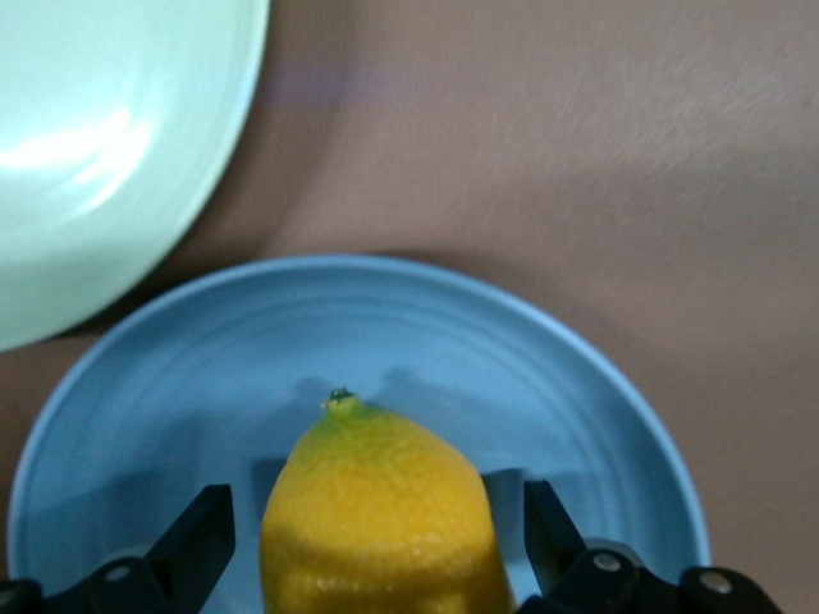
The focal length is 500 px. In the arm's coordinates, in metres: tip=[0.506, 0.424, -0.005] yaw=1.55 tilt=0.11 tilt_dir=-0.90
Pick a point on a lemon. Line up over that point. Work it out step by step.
Lemon: at (376, 525)
Spot straight below the gripper: (379, 489)
Offset right in the image ≈ 0.008 m
Offset up in the image ≈ 0.024 m, ignoring height (the point only appears below the landing spot because of the viewpoint)
Image right, in the arm's axes = (cos(yaw), sin(yaw)) = (cos(1.55), sin(1.55)) = (0.021, 1.000)
Image up, in the arm's axes = (-sin(yaw), cos(yaw)) = (-1.000, 0.021)
Move = offset right × image right + offset up × image up = 0.008 × (0.021, 1.000) + 0.024 × (-1.000, 0.021) = (-0.024, 0.009) m
New position = tip + move = (0.506, 0.424) + (-0.024, 0.009) = (0.482, 0.433) m
Length of the move = √((-0.024)² + 0.009²) = 0.026 m
Lined up before the move (within 0.02 m)? 0.026 ≥ 0.02, so no
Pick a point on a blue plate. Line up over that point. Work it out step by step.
Blue plate: at (197, 395)
Spot straight below the gripper: (379, 489)
Offset right in the image ≈ -0.051 m
Offset up in the image ≈ 0.037 m
Image right, in the arm's axes = (cos(yaw), sin(yaw)) = (cos(1.55), sin(1.55)) = (0.021, 1.000)
Image up, in the arm's axes = (-sin(yaw), cos(yaw)) = (-1.000, 0.021)
Move = offset right × image right + offset up × image up = -0.051 × (0.021, 1.000) + 0.037 × (-1.000, 0.021) = (-0.038, -0.050) m
New position = tip + move = (0.506, 0.424) + (-0.038, -0.050) = (0.468, 0.374) m
Length of the move = √((-0.038)² + (-0.050)²) = 0.063 m
Lined up before the move (within 0.02 m)? 0.063 ≥ 0.02, so no
